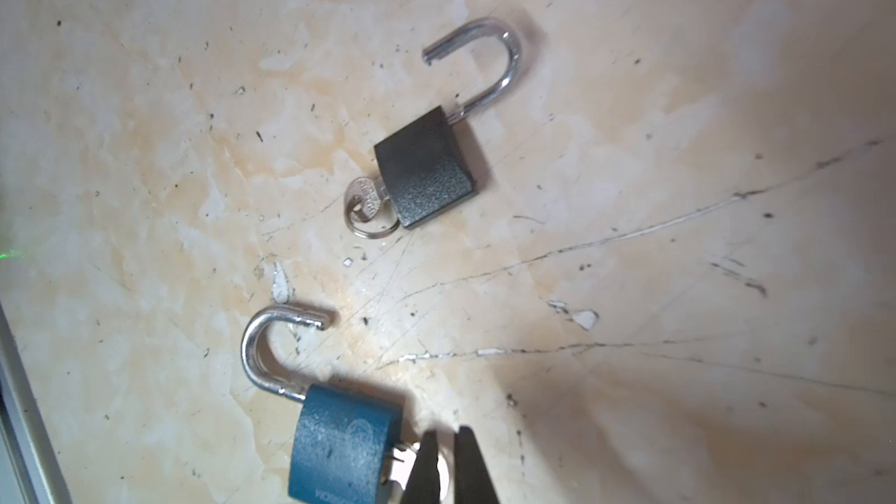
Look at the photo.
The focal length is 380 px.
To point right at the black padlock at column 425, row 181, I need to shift 4 mm left and 48 mm up.
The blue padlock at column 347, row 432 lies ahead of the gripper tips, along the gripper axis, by 26 mm.
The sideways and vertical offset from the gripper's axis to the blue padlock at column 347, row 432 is 31 mm left and 24 mm down.
